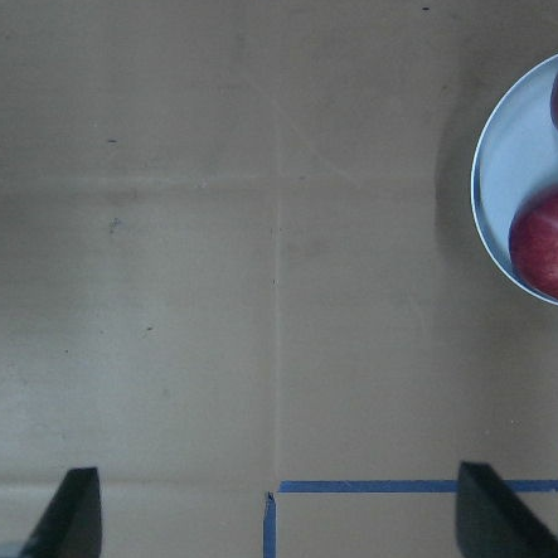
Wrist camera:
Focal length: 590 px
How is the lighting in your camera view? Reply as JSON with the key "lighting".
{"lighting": "rather dim and uneven, with soft shadows and a faint sheen on parts of the surface"}
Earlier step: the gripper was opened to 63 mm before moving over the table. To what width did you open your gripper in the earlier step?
I opened the gripper to 63 mm.
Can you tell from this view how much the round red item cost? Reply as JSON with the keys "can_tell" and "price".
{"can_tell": false, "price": null}
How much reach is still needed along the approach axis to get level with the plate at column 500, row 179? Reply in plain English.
270 mm forward.
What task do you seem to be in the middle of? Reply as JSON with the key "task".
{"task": "possibly picking up or placing items on a tabletop, though the gripper is holding nothing visible and the exact goal is unclear"}
